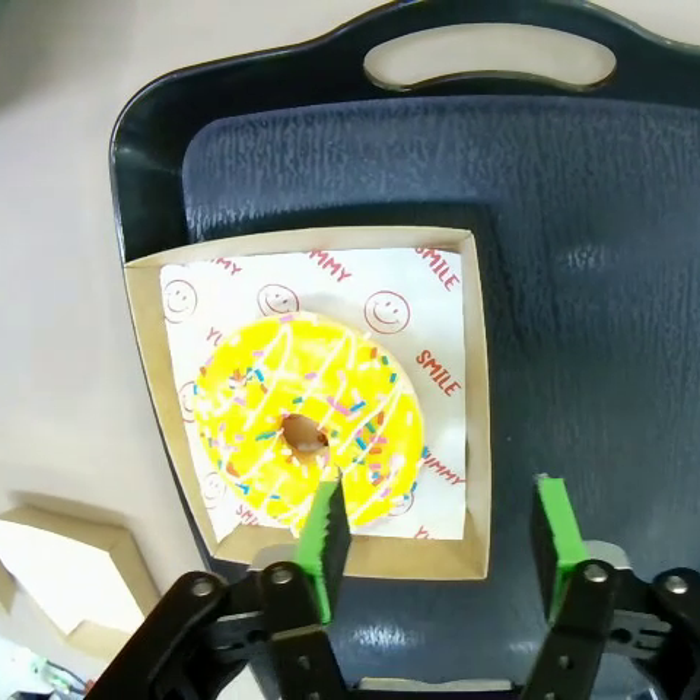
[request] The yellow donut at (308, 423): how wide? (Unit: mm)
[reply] 88 mm
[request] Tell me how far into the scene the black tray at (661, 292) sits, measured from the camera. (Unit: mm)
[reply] 191 mm
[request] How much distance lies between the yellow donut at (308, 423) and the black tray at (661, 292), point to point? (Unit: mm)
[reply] 143 mm
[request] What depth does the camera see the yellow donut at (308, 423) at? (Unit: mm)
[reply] 190 mm
